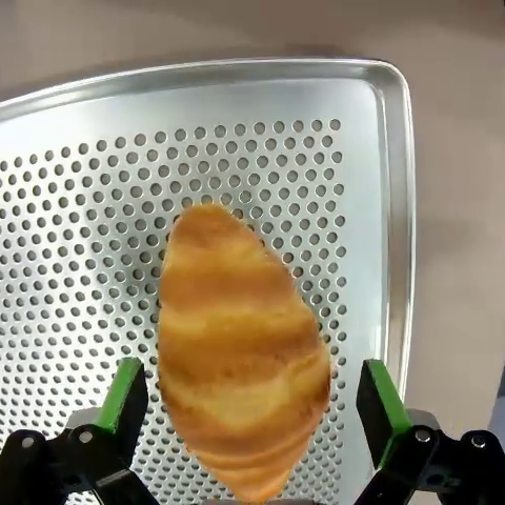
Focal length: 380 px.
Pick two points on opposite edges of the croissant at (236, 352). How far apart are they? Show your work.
True size ≈ 6.2 cm
Endpoints: (159, 352), (328, 352)
Size in pixels = 328 - 159 = 169 px
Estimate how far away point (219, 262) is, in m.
0.13
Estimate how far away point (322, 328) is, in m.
0.18
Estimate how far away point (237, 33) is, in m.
0.14
